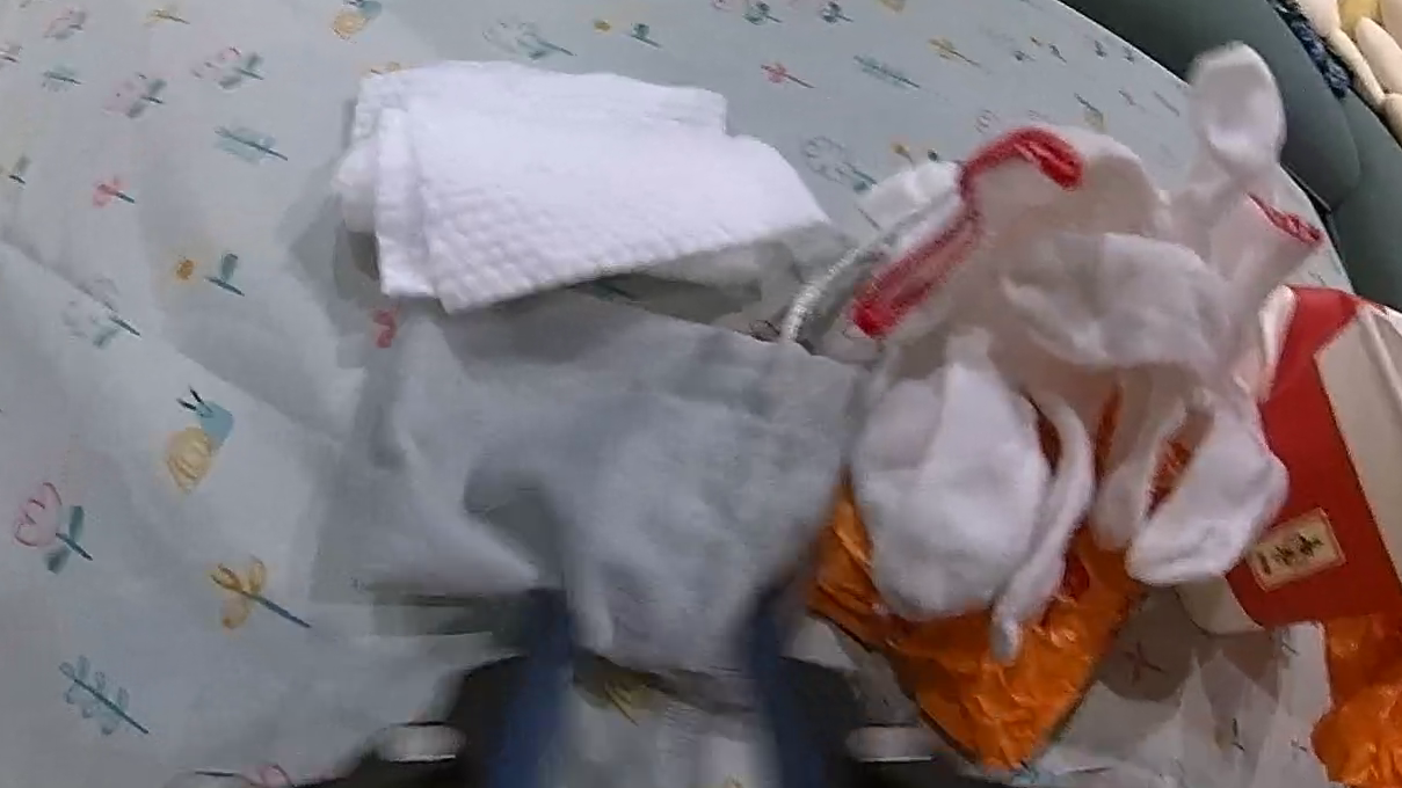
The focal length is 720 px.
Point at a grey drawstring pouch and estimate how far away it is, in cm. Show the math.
Pixel: (652, 468)
Opposite edges: (559, 588), (634, 309)
Apparent span = sqrt((634 - 559)^2 + (588 - 309)^2) = 289 px
Actual span ≈ 5.4 cm
Distance from the camera = focal length * actual span / apparent span = 720 * 5.4 / 289 = 13.5 cm
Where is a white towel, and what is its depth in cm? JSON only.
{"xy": [498, 181], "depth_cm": 13.7}
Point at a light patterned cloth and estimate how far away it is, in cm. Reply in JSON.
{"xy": [53, 316], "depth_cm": 12.5}
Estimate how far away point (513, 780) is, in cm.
7.6
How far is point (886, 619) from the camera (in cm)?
11.9
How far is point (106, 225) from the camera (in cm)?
13.7
